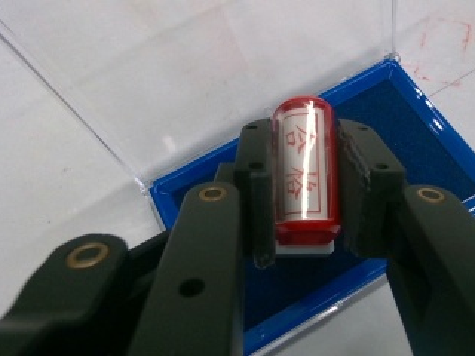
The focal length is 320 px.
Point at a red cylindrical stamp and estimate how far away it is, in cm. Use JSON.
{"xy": [302, 119], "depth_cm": 10.9}
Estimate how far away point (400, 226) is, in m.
0.079
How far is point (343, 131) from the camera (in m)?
0.107
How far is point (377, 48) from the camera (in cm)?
18.0
